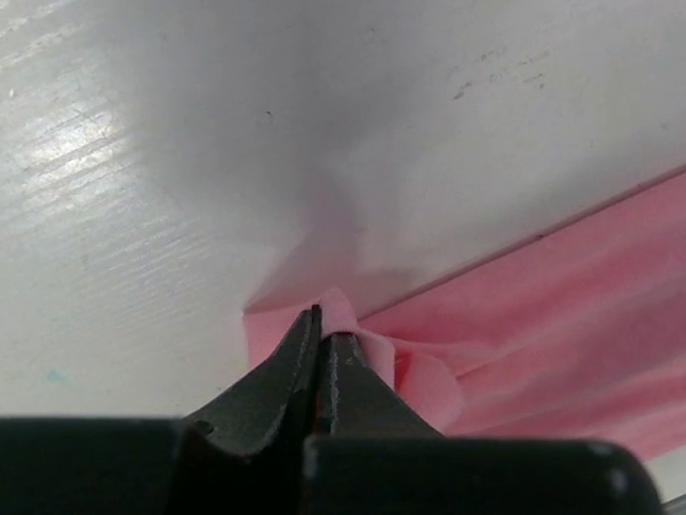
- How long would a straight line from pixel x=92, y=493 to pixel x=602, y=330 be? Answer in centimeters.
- Straight line: 22.4cm.
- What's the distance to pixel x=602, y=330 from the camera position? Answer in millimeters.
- Maybe 222mm.
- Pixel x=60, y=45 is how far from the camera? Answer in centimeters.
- It's roughly 11.6cm from the lens.
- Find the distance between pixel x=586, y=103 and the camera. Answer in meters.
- I'd say 0.159m.
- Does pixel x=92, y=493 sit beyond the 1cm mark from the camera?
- yep
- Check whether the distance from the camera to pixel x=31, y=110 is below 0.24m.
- yep
